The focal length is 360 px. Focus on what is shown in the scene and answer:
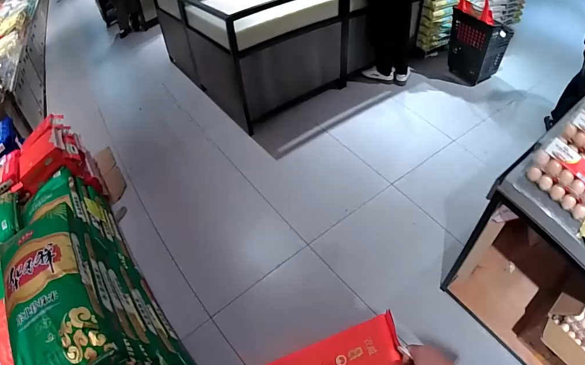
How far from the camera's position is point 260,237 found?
70.64 inches

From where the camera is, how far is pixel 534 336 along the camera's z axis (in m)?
1.091

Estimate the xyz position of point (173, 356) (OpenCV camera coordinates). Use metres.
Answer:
(-0.490, 0.644, 1.207)

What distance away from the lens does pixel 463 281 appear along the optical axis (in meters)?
1.396

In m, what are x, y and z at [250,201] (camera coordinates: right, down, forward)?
(-0.223, 0.098, 1.875)

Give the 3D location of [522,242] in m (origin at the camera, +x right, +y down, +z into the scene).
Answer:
(1.154, 0.274, 1.500)

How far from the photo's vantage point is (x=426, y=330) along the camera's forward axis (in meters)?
1.389

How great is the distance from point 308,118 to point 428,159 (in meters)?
0.795

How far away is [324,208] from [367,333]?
121.1cm

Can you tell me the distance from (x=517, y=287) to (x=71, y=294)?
1.734m

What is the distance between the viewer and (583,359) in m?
0.817

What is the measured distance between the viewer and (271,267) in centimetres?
169.3

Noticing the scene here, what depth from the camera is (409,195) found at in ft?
5.859

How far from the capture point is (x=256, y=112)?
6.751ft

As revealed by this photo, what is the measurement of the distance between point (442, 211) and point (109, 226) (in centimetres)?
176.5

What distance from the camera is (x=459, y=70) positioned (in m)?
2.452
